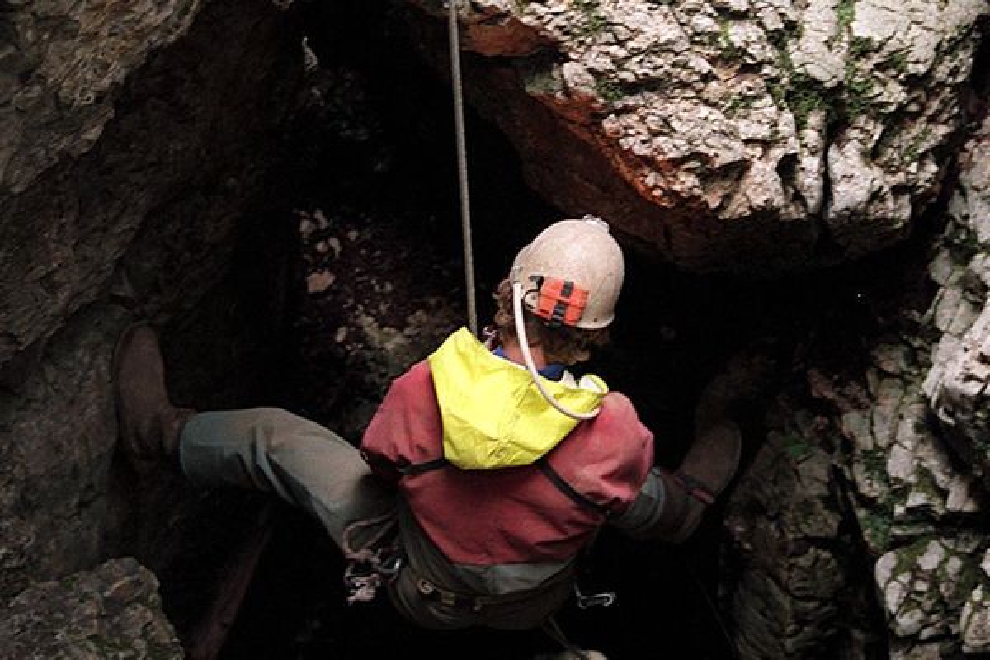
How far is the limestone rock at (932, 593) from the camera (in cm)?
310.2
